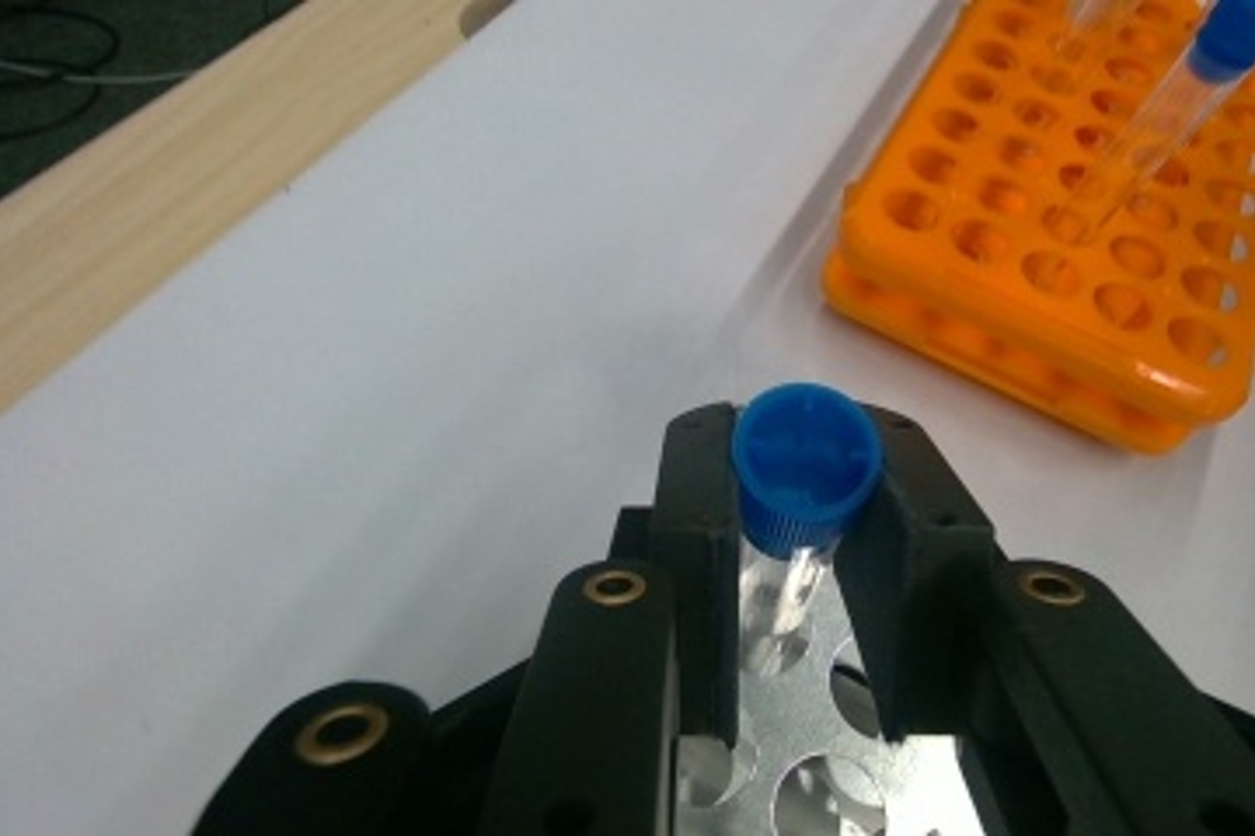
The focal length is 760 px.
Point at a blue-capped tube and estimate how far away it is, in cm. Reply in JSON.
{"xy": [1173, 106], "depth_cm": 17.9}
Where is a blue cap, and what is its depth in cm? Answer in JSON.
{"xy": [1225, 60], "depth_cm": 16.3}
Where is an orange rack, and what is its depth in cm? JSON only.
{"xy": [1106, 325], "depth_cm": 21.2}
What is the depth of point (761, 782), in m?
0.124
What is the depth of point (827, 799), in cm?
12.4
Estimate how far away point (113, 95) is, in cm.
119.9
